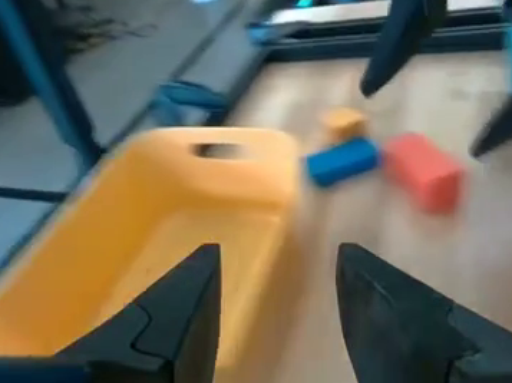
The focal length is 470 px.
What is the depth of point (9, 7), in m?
1.566
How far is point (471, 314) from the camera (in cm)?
7.2
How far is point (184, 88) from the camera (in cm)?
50.9
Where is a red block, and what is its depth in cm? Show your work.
Location: (420, 167)
Edges: (393, 139), (458, 204)
Span in the image = sqrt((458 - 393)^2 + (204 - 139)^2) = 92 px
Actual span: about 6.8 cm
Depth = focal length * actual span / span in the image = 470 * 6.8 / 92 = 34.7 cm
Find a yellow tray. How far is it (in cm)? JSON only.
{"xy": [172, 198], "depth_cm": 39.0}
